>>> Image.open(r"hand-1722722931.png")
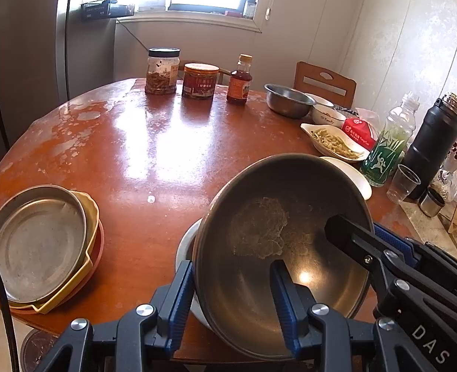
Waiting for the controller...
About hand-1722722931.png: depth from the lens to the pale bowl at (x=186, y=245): 8.0 inches
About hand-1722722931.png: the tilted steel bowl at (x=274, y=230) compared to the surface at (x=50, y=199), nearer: the tilted steel bowl at (x=274, y=230)
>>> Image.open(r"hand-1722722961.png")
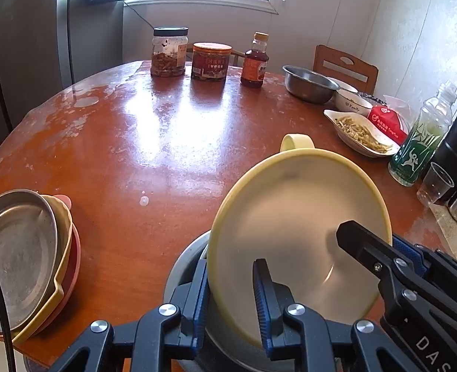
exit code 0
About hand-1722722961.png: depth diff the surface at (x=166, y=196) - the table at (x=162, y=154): -2.1 inches
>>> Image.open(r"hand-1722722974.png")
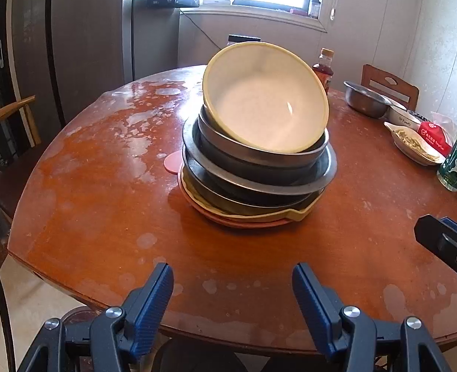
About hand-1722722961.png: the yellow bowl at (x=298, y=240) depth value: 5.5 inches
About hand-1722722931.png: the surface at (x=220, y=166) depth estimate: 15.2 inches
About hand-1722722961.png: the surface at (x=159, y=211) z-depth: 9.4 inches
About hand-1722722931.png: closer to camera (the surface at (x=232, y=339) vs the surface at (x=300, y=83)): the surface at (x=232, y=339)
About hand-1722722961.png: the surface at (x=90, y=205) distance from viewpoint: 9.0 inches
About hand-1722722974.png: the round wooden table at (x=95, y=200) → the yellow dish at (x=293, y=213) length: 7.9 inches
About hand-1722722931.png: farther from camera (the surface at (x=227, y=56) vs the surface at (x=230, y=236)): the surface at (x=227, y=56)
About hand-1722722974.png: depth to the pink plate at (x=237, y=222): 7.0 inches
